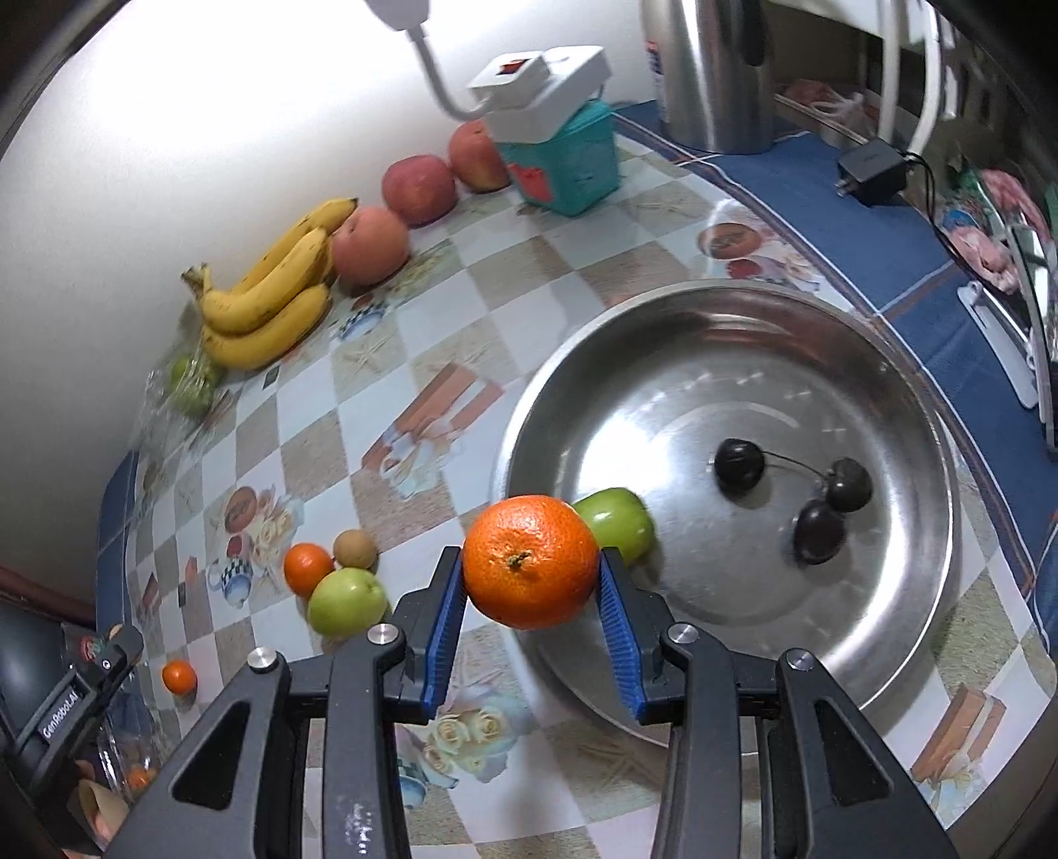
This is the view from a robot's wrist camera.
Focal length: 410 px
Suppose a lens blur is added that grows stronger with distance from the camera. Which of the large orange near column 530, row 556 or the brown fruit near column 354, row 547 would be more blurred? The brown fruit
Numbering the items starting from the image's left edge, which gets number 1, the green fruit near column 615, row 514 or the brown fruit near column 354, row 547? The brown fruit
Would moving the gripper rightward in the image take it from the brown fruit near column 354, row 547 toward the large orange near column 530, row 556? Yes
